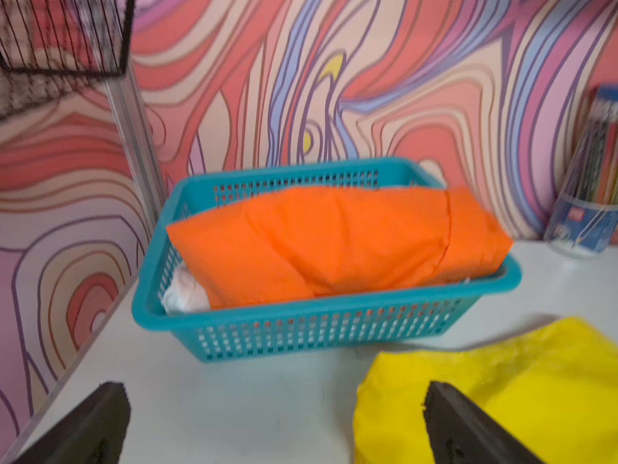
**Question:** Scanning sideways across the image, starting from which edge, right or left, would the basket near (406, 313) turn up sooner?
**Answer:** right

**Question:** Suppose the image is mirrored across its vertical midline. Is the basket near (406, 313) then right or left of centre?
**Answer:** left

